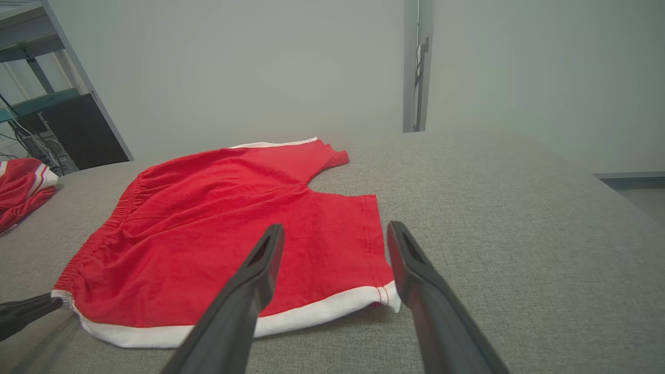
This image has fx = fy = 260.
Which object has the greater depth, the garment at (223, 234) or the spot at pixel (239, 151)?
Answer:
the spot at pixel (239, 151)
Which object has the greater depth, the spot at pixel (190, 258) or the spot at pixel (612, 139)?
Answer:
the spot at pixel (612, 139)
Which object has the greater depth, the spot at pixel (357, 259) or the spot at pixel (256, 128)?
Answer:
the spot at pixel (256, 128)
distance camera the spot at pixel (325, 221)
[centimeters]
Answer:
It's roughly 24.9 centimeters from the lens.
